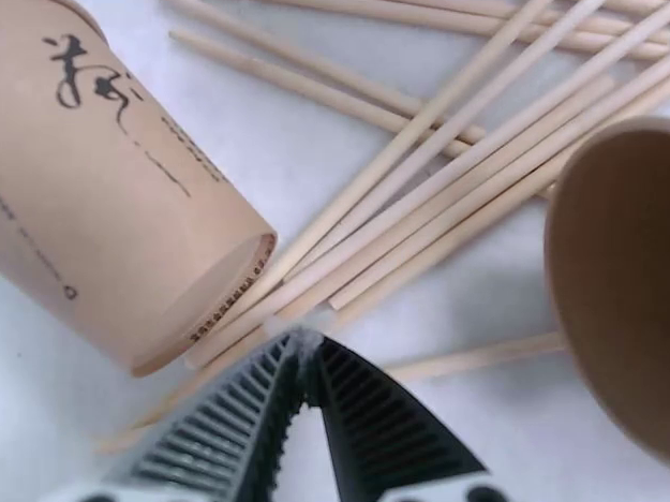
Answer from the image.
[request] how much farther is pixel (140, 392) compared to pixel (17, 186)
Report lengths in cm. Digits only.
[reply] 5
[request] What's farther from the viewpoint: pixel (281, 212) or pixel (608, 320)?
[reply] pixel (281, 212)
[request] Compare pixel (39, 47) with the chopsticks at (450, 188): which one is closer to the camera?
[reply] pixel (39, 47)
